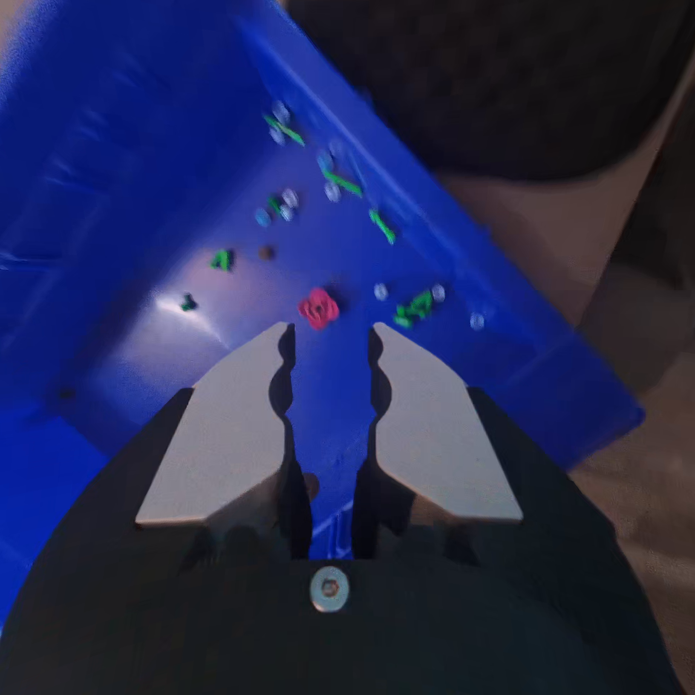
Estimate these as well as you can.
### The spot at [626, 188] is less than 30 cm from camera, true? Answer yes or no.
Yes

### The spot at [482, 413] — depth?
8.6 cm

### For my depth test, please say which of the spot at [664, 662] and the spot at [583, 81] is the farther object.
The spot at [583, 81]

### Of the two, the spot at [649, 474] and the spot at [399, 154], which is closest to the camera?
The spot at [399, 154]

### Find the real distance, not the image one, between the spot at [626, 188] and the spot at [649, 474].
119.6 cm

### Estimate how far the spot at [357, 162] lies from the spot at [664, 662] in the physical scene.
17.5 cm

### What depth does the camera see the spot at [357, 162] at?
16.1 cm

